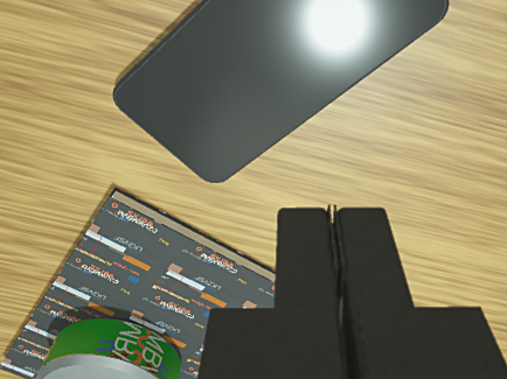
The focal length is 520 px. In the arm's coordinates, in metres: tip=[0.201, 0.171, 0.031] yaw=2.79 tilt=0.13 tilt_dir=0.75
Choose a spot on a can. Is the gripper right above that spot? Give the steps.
Can: at (109, 369)
Spot straight below the gripper: (328, 51)
Gap right in the image ≈ -0.122 m
Gap up in the image ≈ -0.185 m
Image right, in the arm's axes = (cos(yaw), sin(yaw)) = (cos(2.79), sin(2.79)) = (-0.939, 0.344)
Image up, in the arm's axes = (-sin(yaw), cos(yaw)) = (-0.344, -0.939)
Move = gap right × image right + gap up × image up = -0.122 × (-0.939, 0.344) + (-0.185) × (-0.344, -0.939) = (0.178, 0.132) m
Target = tip + move = (0.201, 0.171) + (0.178, 0.132) = (0.379, 0.303) m
Length of the move = √(0.178² + 0.132²) = 0.222 m
Lined up (within 0.02 m)? 0.222 ≥ 0.02, so no
